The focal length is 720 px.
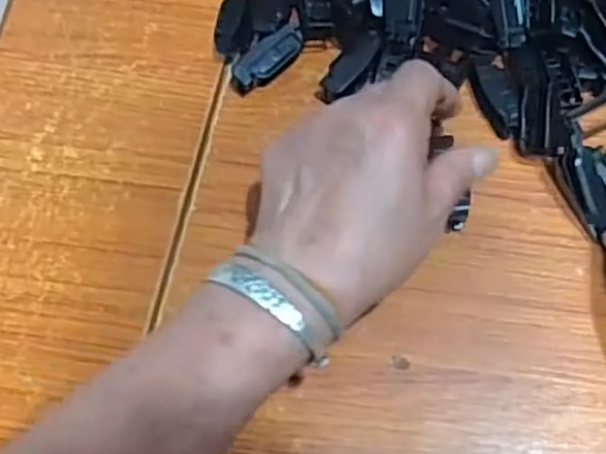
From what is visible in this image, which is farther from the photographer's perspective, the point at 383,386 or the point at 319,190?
the point at 383,386

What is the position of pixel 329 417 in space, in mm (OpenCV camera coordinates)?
(13, 89, 342)

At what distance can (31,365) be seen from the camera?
36.4 cm

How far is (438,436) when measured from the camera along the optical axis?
1.096 ft

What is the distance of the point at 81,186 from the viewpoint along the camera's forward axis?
40.1 centimetres

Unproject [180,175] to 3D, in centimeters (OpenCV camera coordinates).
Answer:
(-6.4, -2.8, 39.7)

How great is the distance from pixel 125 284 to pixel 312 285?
0.425ft

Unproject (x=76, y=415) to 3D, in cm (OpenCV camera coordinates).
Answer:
(-8.1, 6.8, 27.7)

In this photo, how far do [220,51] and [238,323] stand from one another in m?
0.198

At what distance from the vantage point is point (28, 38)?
44.0 centimetres

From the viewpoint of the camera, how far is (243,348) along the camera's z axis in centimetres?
27.6

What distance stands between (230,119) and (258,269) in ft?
0.469

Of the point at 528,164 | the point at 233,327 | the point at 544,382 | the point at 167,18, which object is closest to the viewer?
the point at 233,327

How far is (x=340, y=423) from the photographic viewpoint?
13.43 inches

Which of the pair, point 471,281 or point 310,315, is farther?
point 471,281

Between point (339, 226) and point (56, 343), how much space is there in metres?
0.163

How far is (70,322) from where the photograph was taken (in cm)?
37.2

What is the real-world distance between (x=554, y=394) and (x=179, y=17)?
0.298 metres

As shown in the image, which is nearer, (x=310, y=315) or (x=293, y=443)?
(x=310, y=315)

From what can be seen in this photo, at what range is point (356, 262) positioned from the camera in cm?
28.9

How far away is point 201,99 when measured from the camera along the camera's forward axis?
16.32 inches

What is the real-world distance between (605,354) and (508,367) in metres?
0.049

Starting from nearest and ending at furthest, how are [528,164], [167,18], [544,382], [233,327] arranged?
[233,327]
[544,382]
[528,164]
[167,18]
